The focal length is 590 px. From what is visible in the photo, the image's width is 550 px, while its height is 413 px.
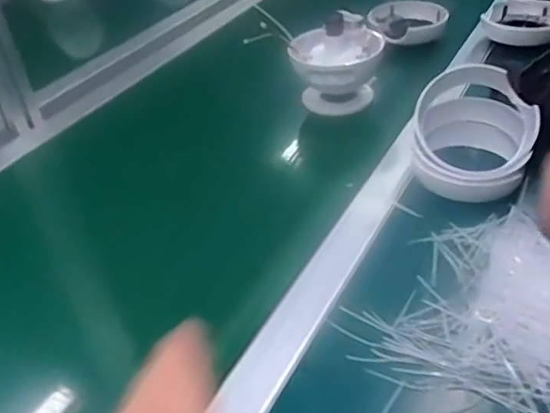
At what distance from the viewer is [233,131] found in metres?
0.85

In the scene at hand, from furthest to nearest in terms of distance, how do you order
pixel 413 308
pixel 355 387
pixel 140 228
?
pixel 140 228, pixel 413 308, pixel 355 387

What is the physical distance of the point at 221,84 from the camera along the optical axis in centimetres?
78.9

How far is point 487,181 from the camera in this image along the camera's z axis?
56.1 cm

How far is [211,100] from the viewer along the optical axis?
0.81m

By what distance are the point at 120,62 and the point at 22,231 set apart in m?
0.30

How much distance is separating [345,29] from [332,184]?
25.5cm

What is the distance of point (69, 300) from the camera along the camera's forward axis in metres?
0.89

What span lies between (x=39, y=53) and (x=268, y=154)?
26.00 inches

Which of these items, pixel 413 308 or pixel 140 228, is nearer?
pixel 413 308

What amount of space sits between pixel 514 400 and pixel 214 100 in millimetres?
552

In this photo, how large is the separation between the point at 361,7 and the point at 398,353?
1342 millimetres

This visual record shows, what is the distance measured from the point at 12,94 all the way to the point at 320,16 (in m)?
1.06

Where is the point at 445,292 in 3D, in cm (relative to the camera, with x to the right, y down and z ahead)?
(14.2, 7.2, 48.5)

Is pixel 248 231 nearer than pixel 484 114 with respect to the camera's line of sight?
No

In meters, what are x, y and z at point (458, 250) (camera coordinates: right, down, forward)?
(0.166, 0.040, 0.524)

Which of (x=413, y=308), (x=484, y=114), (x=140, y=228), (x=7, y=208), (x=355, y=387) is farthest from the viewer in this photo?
(x=140, y=228)

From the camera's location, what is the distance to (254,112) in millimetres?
824

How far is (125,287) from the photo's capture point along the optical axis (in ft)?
3.03

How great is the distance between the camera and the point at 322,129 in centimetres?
84.7

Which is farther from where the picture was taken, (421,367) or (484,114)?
(484,114)

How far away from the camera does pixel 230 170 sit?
89.0cm

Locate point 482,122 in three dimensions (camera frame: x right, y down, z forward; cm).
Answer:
(22.8, -9.3, 63.5)
